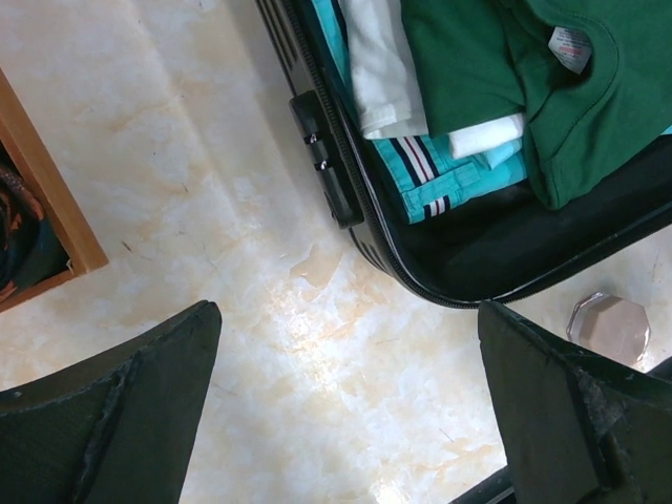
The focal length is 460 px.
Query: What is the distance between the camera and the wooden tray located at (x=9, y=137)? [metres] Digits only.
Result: 0.25
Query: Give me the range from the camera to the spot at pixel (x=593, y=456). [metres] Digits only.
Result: 0.08
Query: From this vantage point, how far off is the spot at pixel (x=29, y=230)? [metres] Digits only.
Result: 0.24
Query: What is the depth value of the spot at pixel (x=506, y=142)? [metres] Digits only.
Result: 0.29
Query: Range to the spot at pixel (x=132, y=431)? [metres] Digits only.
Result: 0.09
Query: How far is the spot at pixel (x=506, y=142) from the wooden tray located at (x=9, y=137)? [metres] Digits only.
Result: 0.29
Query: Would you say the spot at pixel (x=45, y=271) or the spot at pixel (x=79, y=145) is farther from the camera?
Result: spot at pixel (x=79, y=145)
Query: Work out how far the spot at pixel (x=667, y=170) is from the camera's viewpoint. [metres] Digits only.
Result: 0.31
